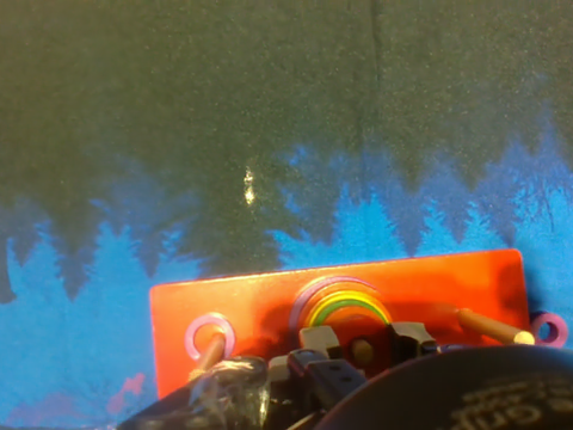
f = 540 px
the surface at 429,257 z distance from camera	267 mm
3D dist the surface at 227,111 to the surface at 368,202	84 mm
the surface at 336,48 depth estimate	276 mm
